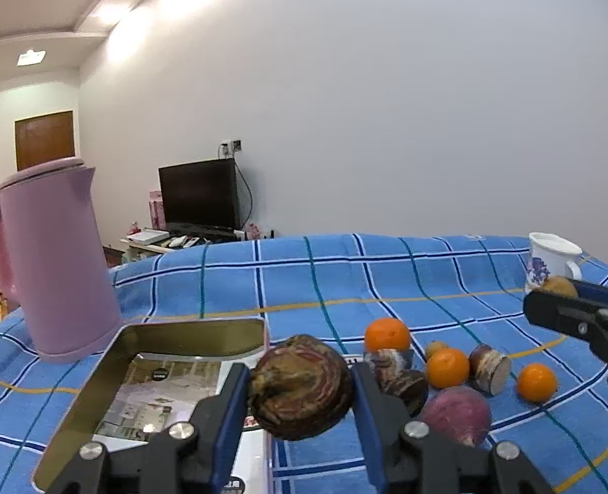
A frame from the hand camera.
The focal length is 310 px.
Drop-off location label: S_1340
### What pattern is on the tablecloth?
The tablecloth has a plaid pattern of crossing lines.

### Depth of the smooth purple fruit at (457, 415) from the viewer?
About 16.1 centimeters.

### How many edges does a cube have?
Twelve edges

### I want to know how far pixel (163, 239) is from the camera.
About 213.2 centimeters.

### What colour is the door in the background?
The door is brown.

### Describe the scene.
A robot gripper holds a round, dark brown item above a table covered with a cloth. On the table are a kettle, a rectangular tray, a mug and an assortment of produce, with part of another gripper at the right. A black screen stands in the background against a plain wall.

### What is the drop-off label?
The drop-off label is S_1340.

